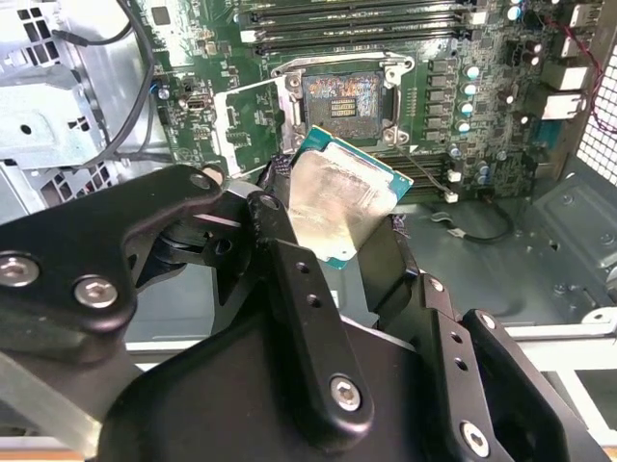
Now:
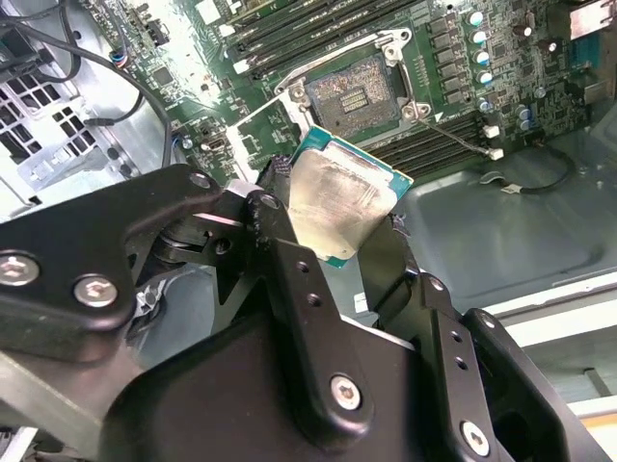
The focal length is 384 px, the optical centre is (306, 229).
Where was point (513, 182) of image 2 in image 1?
[459, 227]
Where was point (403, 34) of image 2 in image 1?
[407, 62]
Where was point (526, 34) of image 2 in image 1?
[508, 101]
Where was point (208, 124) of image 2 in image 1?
[193, 82]
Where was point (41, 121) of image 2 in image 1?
[5, 12]
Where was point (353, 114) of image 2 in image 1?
[338, 120]
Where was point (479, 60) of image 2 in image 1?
[463, 110]
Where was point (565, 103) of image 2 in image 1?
[517, 171]
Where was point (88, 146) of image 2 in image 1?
[49, 59]
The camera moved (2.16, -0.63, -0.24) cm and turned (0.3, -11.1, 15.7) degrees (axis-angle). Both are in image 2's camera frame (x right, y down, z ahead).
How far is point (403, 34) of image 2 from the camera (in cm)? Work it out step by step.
Same point in image 1: (407, 62)
Lens distortion: small
Corrected for the turn = (407, 62) rotated by (-0.3, 11.1, -15.7) degrees = (437, 22)
Parallax in x = 437 - 403 = 34 px
Pixels from centre = 437 - 306 = 131 px
Depth = (focal length · move right - pixels from centre · move ahead) / parallax = (384 · 2.16 - 131 · (-0.24)) / 34 = (829.44 - (-31.44)) / 34 = 860.88 / 34 = 25.3 cm
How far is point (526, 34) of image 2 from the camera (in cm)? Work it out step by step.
Same point in image 1: (508, 101)
Lens distortion: small
Corrected for the turn = (508, 101) rotated by (-0.3, 11.1, -15.7) degrees = (563, 21)
Parallax in x = 563 - 526 = 37 px
Pixels from centre = 563 - 306 = 257 px
Depth = (focal length · move right - pixels from centre · move ahead) / parallax = (384 · 2.16 - 257 · (-0.24)) / 37 = (829.44 - (-61.68)) / 37 = 891.12 / 37 = 24.1 cm
